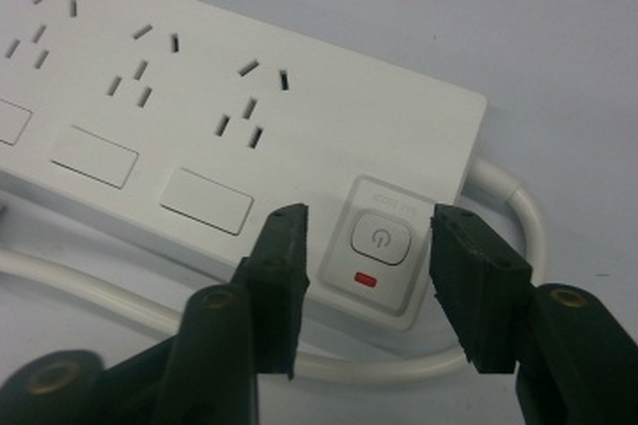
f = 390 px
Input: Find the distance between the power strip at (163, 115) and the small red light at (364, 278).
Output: approx. 3 inches
